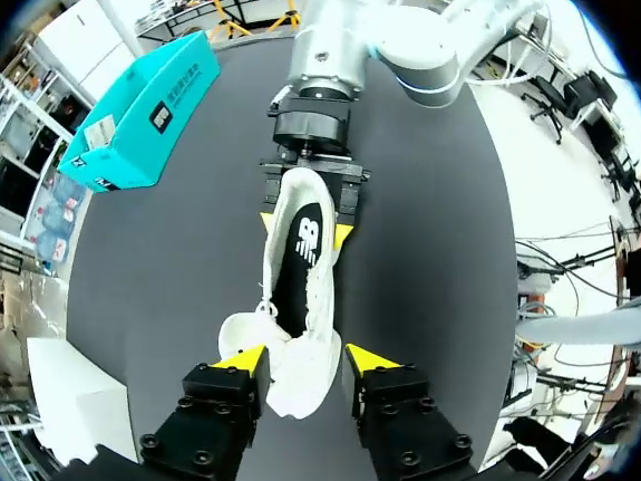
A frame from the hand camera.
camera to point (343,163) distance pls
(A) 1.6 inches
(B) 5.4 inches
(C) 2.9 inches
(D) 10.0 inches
D

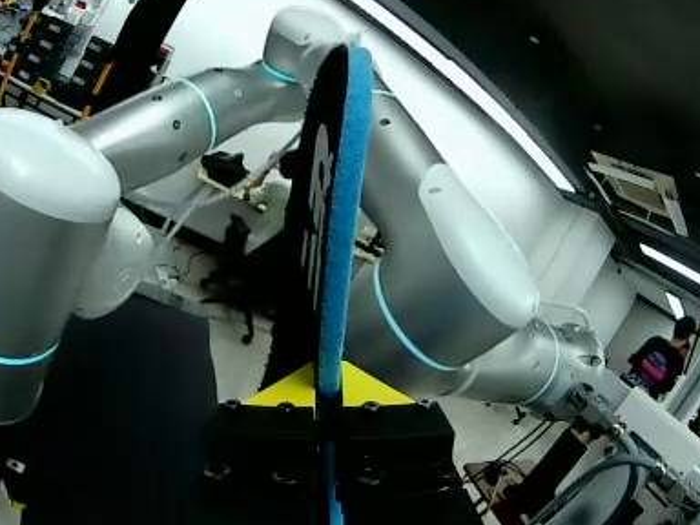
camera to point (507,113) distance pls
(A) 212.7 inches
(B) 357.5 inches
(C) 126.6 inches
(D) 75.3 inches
C

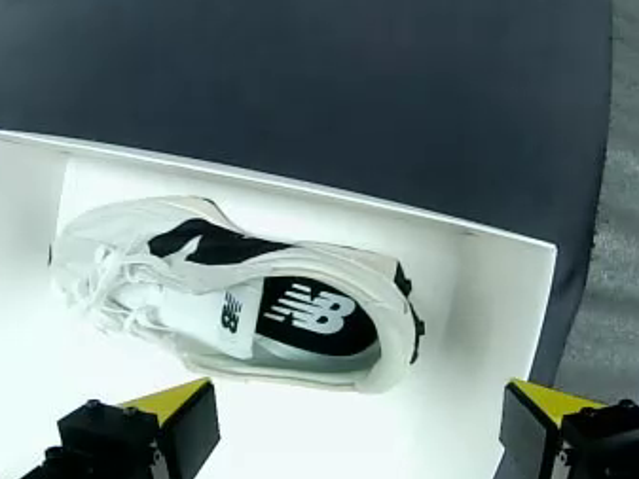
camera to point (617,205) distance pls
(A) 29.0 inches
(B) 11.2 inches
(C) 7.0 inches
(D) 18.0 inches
B

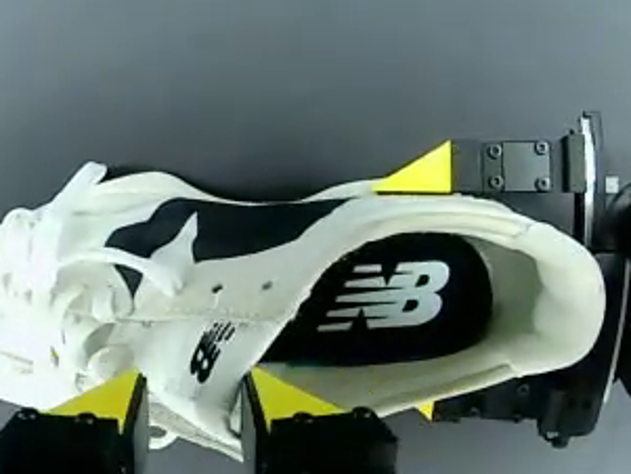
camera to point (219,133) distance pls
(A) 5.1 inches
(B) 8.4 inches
B

